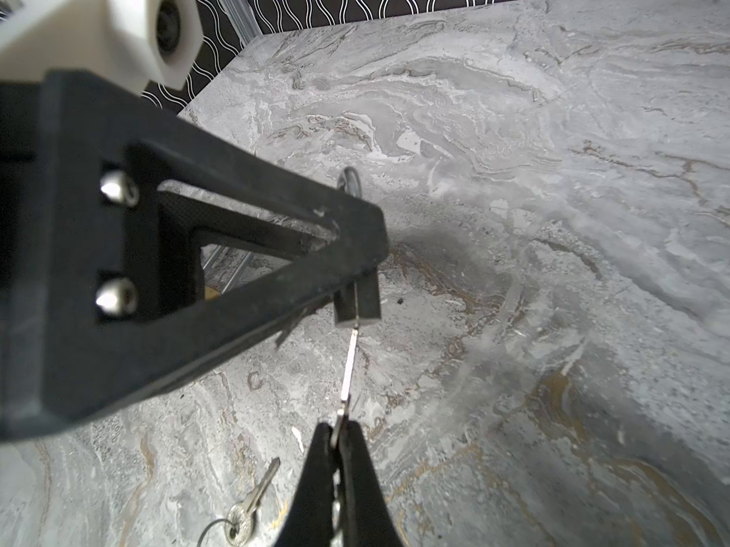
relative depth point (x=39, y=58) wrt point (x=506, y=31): -255mm
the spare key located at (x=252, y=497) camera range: 174mm
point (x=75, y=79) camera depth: 55mm
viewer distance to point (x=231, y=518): 172mm
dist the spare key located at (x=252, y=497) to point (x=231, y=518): 16mm
